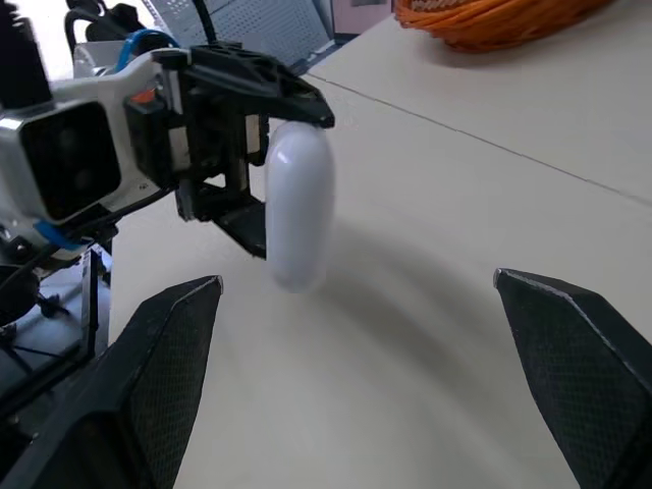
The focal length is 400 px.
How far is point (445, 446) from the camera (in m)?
0.193
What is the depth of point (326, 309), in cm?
29.3
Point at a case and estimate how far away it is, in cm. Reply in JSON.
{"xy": [297, 204], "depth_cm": 11.7}
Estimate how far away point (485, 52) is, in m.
0.457
